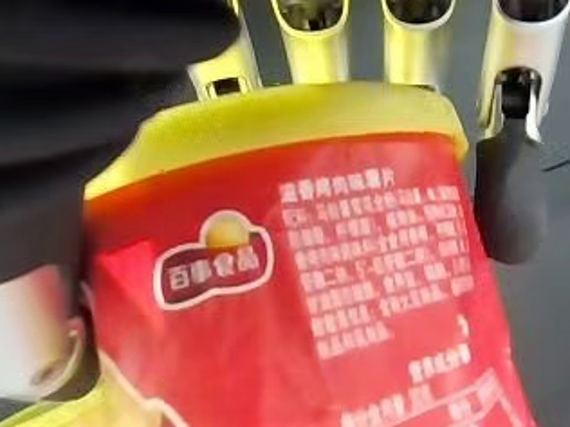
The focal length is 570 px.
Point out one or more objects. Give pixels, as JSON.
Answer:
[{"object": "red can", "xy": [359, 390]}]

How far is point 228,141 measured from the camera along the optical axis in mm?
89

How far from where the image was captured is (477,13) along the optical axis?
1.280 feet

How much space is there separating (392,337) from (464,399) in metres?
0.02

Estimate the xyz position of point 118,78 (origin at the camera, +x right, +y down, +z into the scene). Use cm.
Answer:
(-1.8, -1.5, 6.7)

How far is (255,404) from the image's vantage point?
0.08 m

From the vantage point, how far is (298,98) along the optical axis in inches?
3.72

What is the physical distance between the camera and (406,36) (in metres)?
0.14

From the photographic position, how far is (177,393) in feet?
0.28

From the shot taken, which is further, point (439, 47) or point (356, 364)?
point (439, 47)

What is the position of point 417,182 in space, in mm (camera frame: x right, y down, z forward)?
(23, -5, 96)

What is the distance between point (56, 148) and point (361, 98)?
0.05m

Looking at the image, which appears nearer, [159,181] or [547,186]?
[159,181]

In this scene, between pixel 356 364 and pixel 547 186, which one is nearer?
pixel 356 364

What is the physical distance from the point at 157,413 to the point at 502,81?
0.10m

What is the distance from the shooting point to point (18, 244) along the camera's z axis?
0.257ft

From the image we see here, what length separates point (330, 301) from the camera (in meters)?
0.09

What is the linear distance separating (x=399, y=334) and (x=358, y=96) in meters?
0.04
